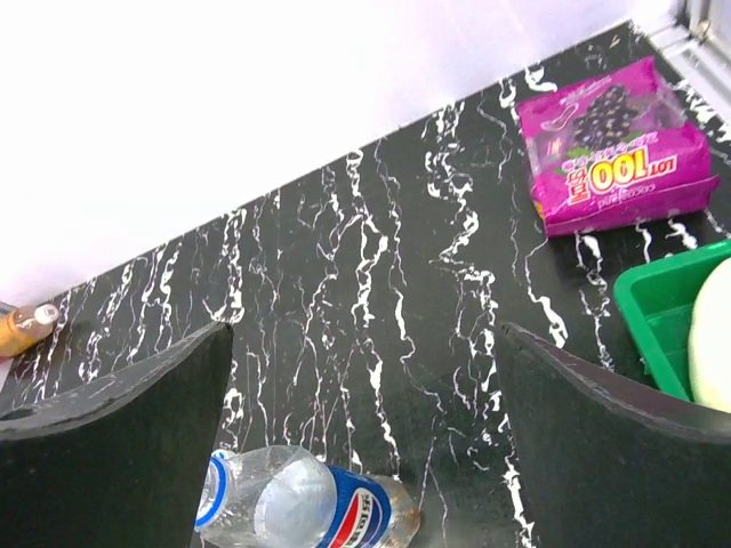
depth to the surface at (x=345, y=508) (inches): 10.6
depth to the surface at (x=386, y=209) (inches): 22.1
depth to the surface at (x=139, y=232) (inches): 29.1
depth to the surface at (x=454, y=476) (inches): 14.8
